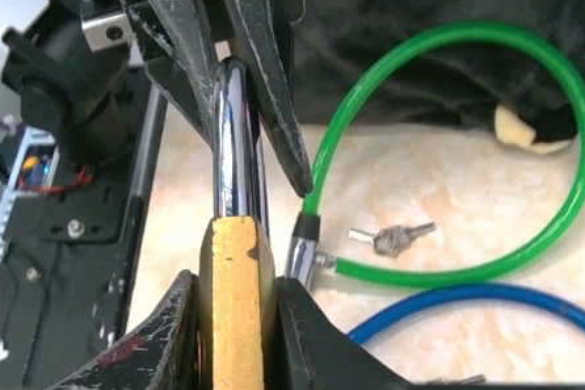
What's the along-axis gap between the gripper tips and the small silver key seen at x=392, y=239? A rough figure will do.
Roughly 19 cm.
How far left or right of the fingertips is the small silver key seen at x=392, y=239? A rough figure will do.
Right by 10 cm.
